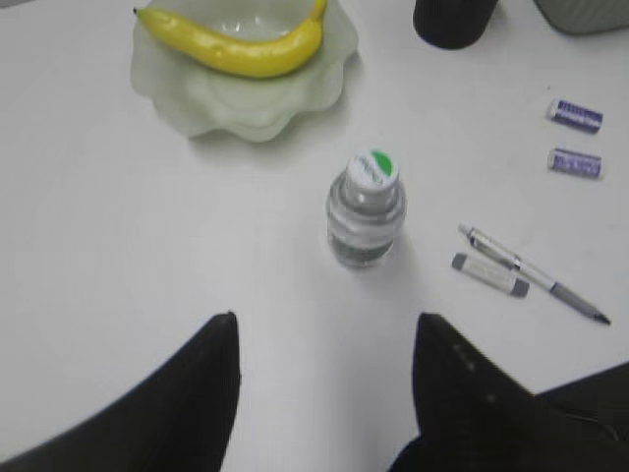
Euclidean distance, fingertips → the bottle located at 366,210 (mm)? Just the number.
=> 200
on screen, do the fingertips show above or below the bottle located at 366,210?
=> below
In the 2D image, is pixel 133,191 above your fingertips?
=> yes
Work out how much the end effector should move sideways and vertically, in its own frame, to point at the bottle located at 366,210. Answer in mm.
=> 29 right / 33 down
